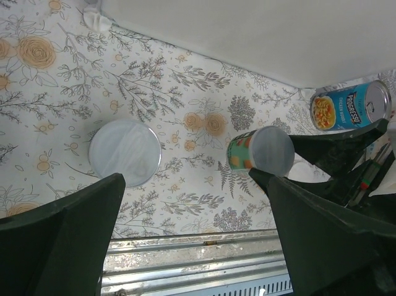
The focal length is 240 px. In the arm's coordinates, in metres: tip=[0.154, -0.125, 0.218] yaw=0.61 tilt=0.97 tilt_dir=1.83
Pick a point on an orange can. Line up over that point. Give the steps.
Orange can: at (240, 152)
Where the gripper would land: (142, 169)
Gap right in the image ≈ 0.124 m
Gap up in the image ≈ 0.020 m
Image right, in the arm's axes = (cos(yaw), sin(yaw)) = (cos(0.61), sin(0.61)) = (0.820, 0.573)
Image up, in the arm's axes = (-sin(yaw), cos(yaw)) = (-0.573, 0.820)
Move = gap right * image right + gap up * image up = 0.124 * (0.820, 0.573) + 0.020 * (-0.573, 0.820) = (0.090, 0.087) m
New position = tip + move = (0.154, -0.125) + (0.090, 0.087) = (0.244, -0.038) m
Length of the move = sqrt(0.090^2 + 0.087^2) = 0.125 m
Lined up before moving (within 0.02 m)? 0.125 >= 0.02, so no
